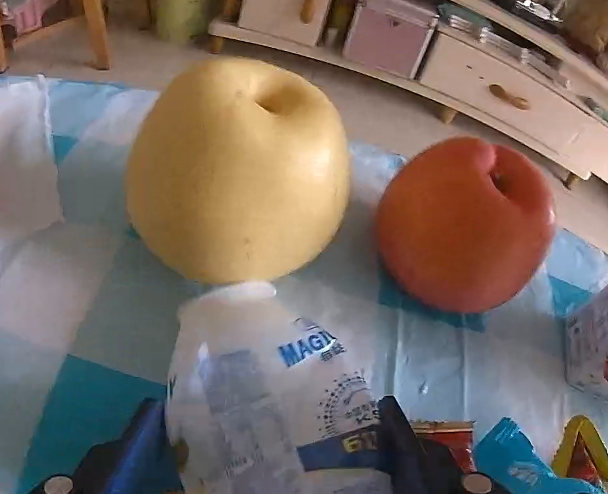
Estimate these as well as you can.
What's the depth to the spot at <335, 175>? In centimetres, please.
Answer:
12.7 cm
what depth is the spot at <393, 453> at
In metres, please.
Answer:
0.088 m
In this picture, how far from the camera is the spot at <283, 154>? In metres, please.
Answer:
0.113 m
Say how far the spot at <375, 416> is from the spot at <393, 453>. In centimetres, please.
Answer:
1.1 cm
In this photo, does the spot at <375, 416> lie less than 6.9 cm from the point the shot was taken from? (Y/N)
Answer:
N
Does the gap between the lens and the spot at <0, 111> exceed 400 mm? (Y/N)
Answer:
N
